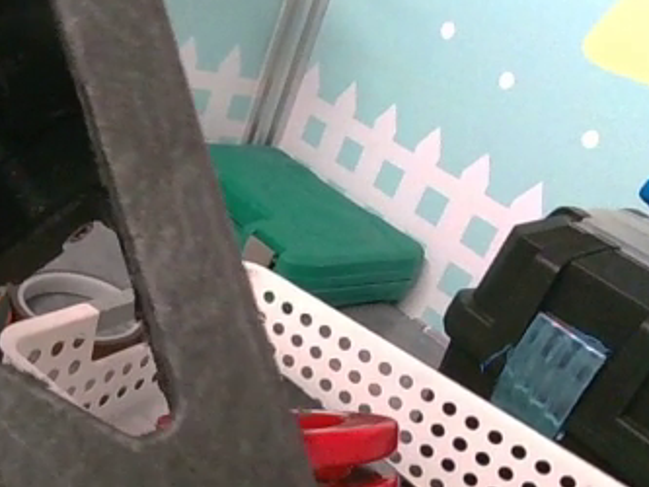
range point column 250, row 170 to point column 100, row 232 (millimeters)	175
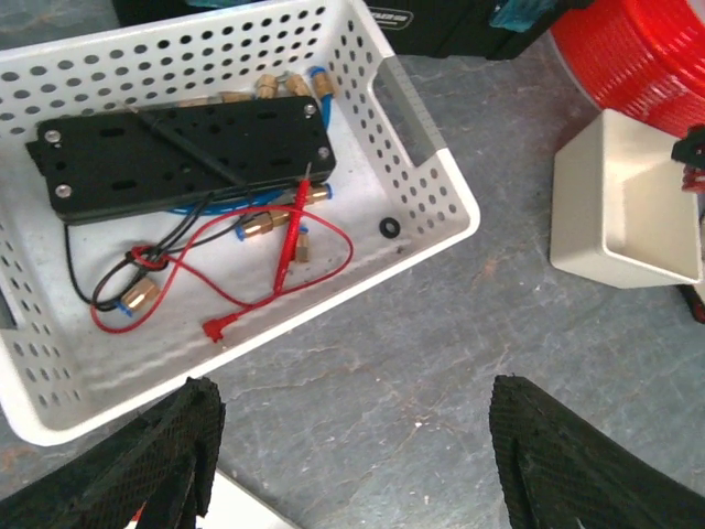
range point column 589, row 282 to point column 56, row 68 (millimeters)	471
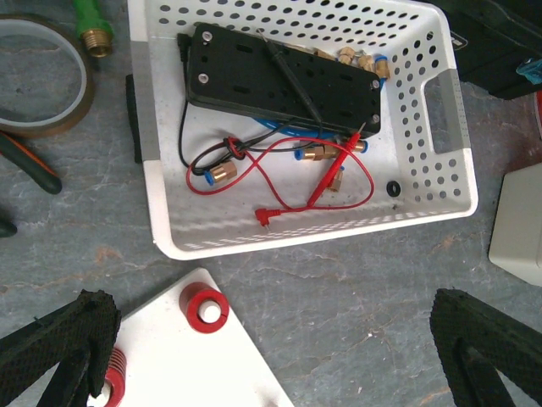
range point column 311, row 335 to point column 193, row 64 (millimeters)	272
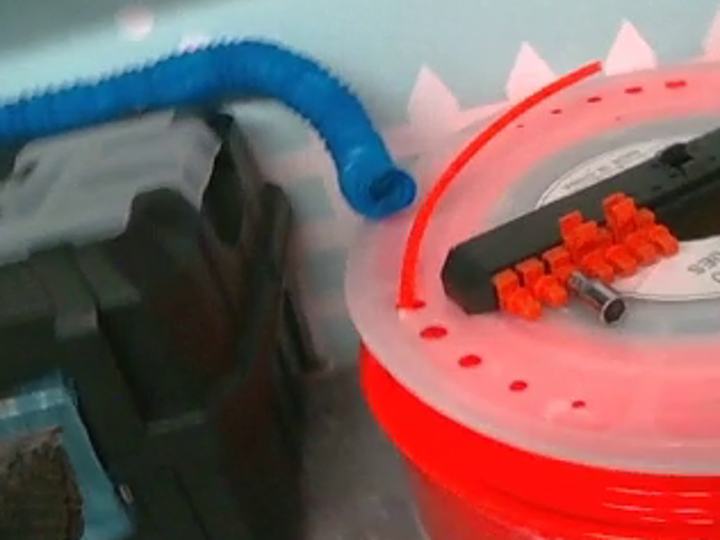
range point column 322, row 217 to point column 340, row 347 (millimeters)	82
